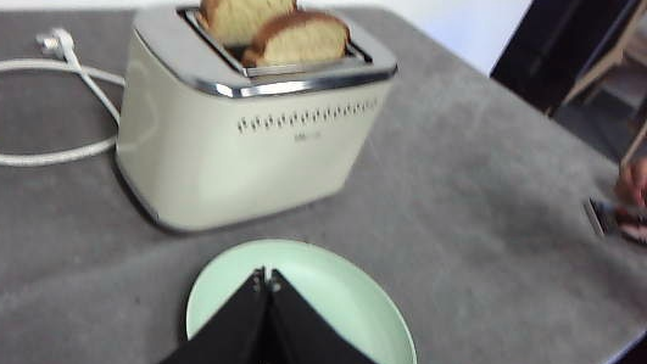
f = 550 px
**Relative to my gripper, is the plate @ (355, 309) on the left or the right? Reply in plain English.**
Compared with the jaws, the plate @ (355, 309) is off to the right.

**Robot, how far forward along the gripper's pointing direction is the plate @ (355, 309) from your fingertips? Round it. Reply in plain English.**
In the gripper's forward direction, the gap from the tips to the plate @ (355, 309) measures 32 centimeters.

**If I want the jaws centered on the plate @ (355, 309) vertically in the wrist view, how far up or down do I go? Round it. Reply in plain English.**
On the wrist cam picture, the plate @ (355, 309) is away from where the fingers aim, vertically, by 22 centimeters down.

